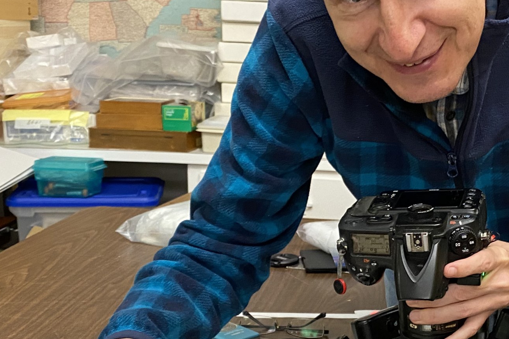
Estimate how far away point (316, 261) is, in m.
1.688
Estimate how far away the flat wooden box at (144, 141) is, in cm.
275.8
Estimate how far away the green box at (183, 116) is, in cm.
271.1
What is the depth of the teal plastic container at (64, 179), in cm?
267.6
